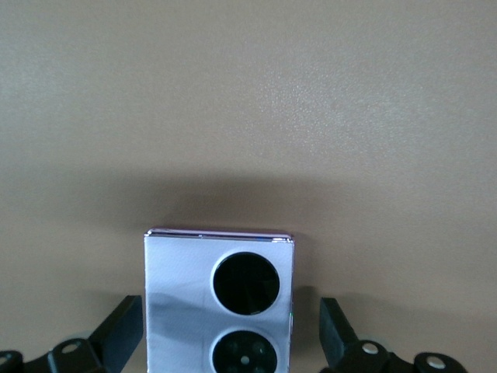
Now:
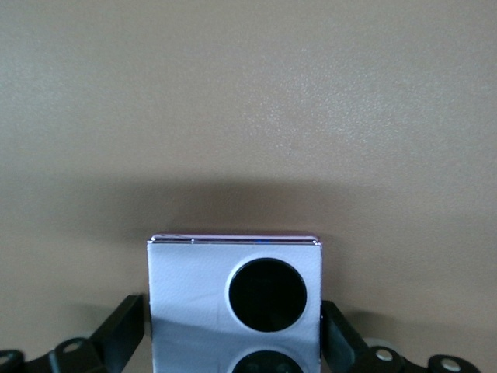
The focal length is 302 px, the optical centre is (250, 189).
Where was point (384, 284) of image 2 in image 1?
[349, 277]
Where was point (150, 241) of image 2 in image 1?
[147, 234]
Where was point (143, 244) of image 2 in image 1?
[140, 236]
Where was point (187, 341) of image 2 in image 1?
[176, 320]
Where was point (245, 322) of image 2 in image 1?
[226, 306]
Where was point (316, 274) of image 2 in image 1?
[288, 267]
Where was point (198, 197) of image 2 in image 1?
[189, 196]
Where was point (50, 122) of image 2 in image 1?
[55, 122]
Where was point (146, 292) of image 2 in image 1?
[142, 277]
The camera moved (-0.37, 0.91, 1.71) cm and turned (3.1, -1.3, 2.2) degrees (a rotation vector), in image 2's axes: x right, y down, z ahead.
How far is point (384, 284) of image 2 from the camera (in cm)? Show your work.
In image 1: (349, 277)
Lens distortion: small
Without the rotation = (349, 277) rotated by (-3.1, 1.3, -2.2) degrees = (362, 292)
Disparity in x = 362 - 384 = -22 px
Pixels from centre = 362 - 250 = 112 px
Depth = (focal length * move right - pixels from centre * move ahead) / disparity = (302 * (-0.37) - 112 * 1.71) / (-22) = (-111.74 - 191.52) / (-22) = -303.26 / (-22) = 13.8 cm
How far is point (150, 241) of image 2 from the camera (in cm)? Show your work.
In image 1: (147, 234)
Lens distortion: small
Without the rotation = (147, 234) rotated by (-3.1, 1.3, -2.2) degrees = (156, 254)
Disparity in y = 254 - 241 = 13 px
Pixels from centre = 254 - 189 = 65 px
Depth = (focal length * move down - pixels from centre * move ahead) / disparity = (302 * 0.91 - 65 * 1.71) / 13 = (274.82 - 111.15) / 13 = 163.67 / 13 = 12.6 cm
